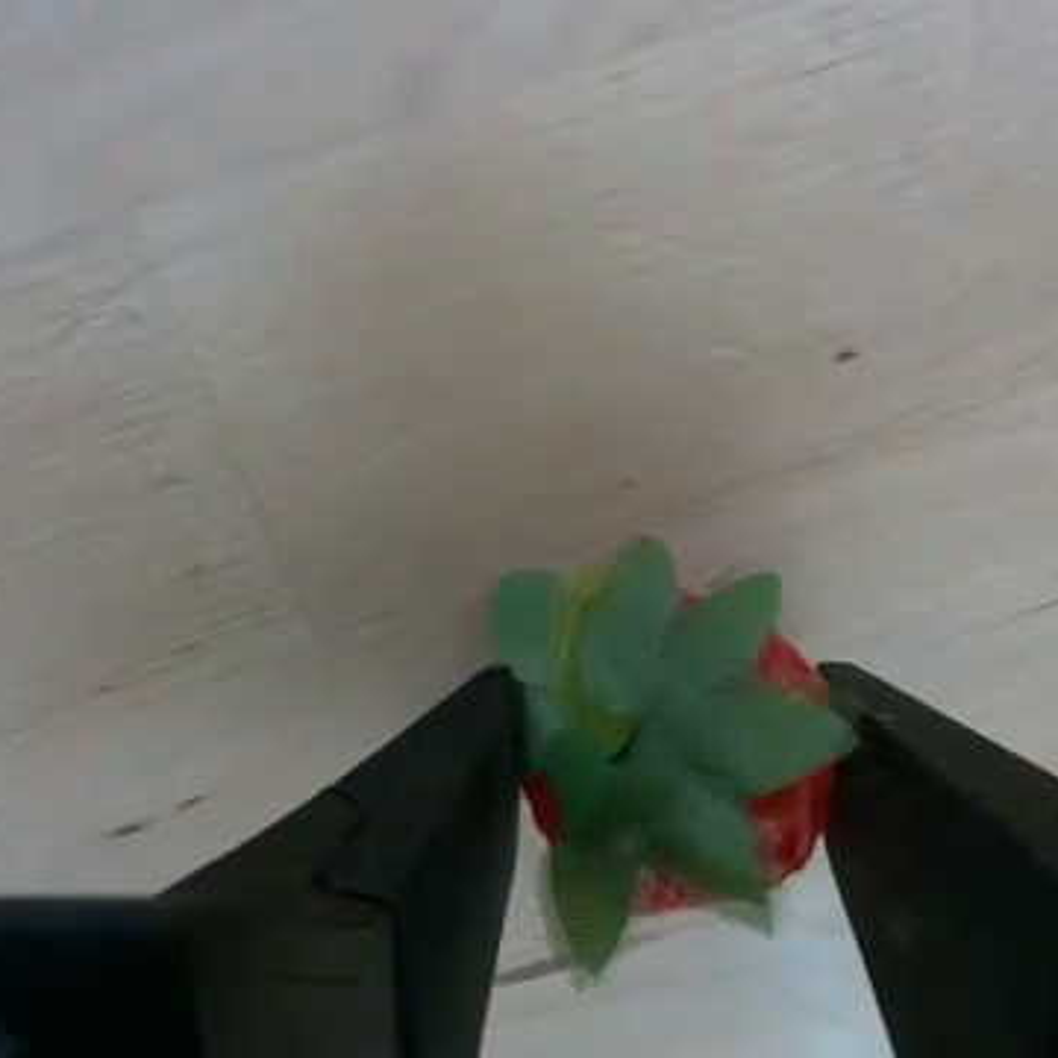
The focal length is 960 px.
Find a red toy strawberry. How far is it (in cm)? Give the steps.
Location: (686, 736)
Endpoints: (626, 550), (718, 896)
Size in the image = √((718 - 626)² + (896 - 550)²) = 358 px
True size ≈ 3.6 cm
Distance from the camera = focal length · true size / size in the image = 960 · 3.6 / 358 = 9.7 cm
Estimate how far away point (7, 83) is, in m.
0.084
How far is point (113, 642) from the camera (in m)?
0.100
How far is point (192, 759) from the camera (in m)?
0.105
